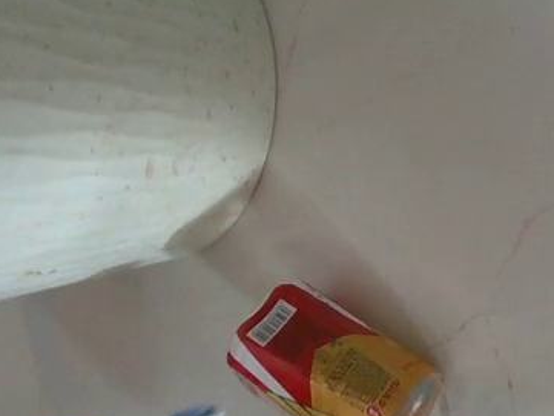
The red-and-copper-labelled bottle at (338,399) lies at roughly 266 mm from the camera.
The distance from the red-and-copper-labelled bottle at (338,399) to point (14,14) is 201 mm.
Point (458,174) appears at a camera distance of 277 mm.
Of point (14,14) and point (143,165), the one farther from the camera is point (143,165).
Of point (26,160) and point (318,229), the lower depth value goes to point (26,160).
The distance between the lens and point (387,402) is 258 mm.
The scene depth at point (327,407) is 267 mm.
